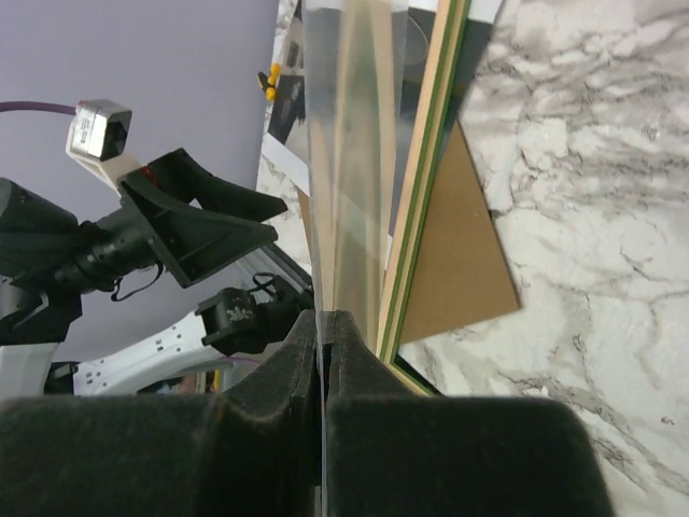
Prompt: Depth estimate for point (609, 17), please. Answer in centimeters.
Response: Roughly 28.5cm

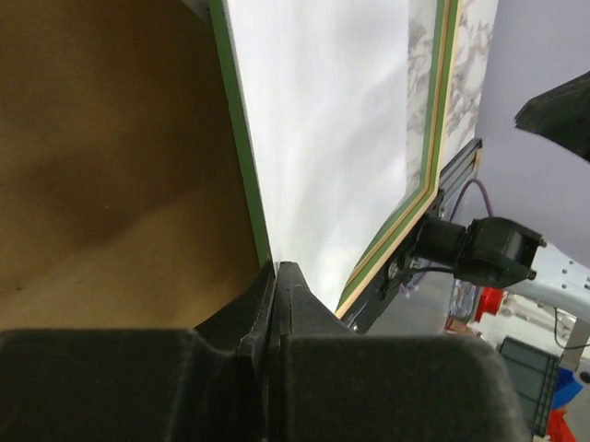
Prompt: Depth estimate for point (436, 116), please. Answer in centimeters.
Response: Roughly 44.7cm

